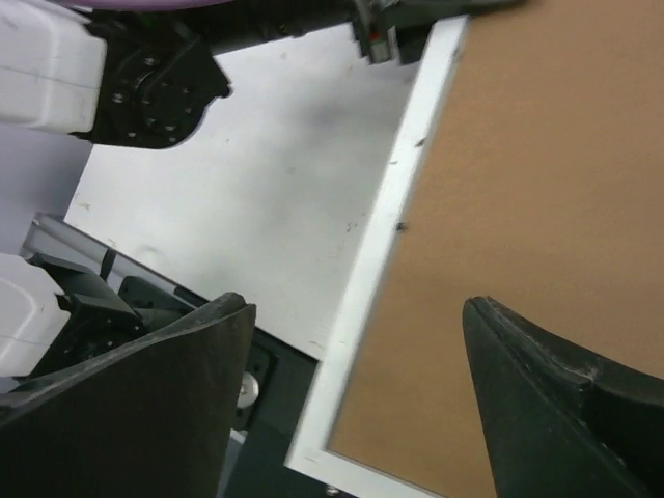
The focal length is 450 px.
I'd like to know which is nearer the camera: the spot at (468, 100) or the spot at (610, 325). The spot at (610, 325)
I'd like to know which is nearer the camera: the spot at (157, 348) or the spot at (83, 25). The spot at (157, 348)
Tell me the distance between the camera and the spot at (482, 246). In cm, please. 22.6cm
Tell me how far into the scene the spot at (498, 285) sits, measured from the camera. In cm, please. 22.0cm
distance the spot at (646, 117) and the spot at (482, 246)
In cm, please. 10.1cm
